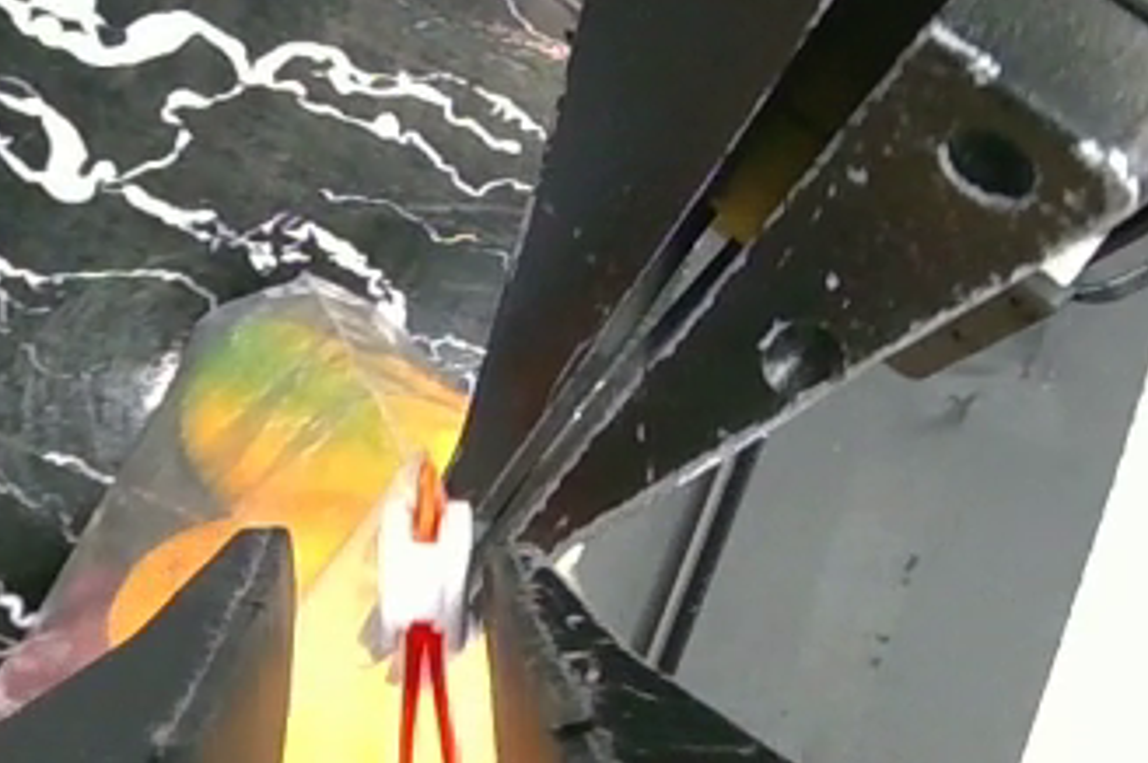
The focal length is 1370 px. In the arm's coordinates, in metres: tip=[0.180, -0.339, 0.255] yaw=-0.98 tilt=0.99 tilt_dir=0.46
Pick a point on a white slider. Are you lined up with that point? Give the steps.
White slider: at (418, 558)
Spot straight below the gripper: (216, 553)
Gap right in the image ≈ 0.008 m
Gap up in the image ≈ 0.002 m
Image right, in the arm's axes = (cos(yaw), sin(yaw)) = (cos(-0.98), sin(-0.98)) = (0.557, -0.830)
Image up, in the arm's axes = (-sin(yaw), cos(yaw)) = (0.830, 0.557)
Move = gap right * image right + gap up * image up = 0.008 * (0.557, -0.830) + 0.002 * (0.830, 0.557) = (0.006, -0.006) m
New position = tip + move = (0.180, -0.339) + (0.006, -0.006) = (0.186, -0.345) m
Distance to move = sqrt(0.006^2 + (-0.006)^2) = 0.008 m
Lined up (within 0.02 m)? 0.008 < 0.02, so yes
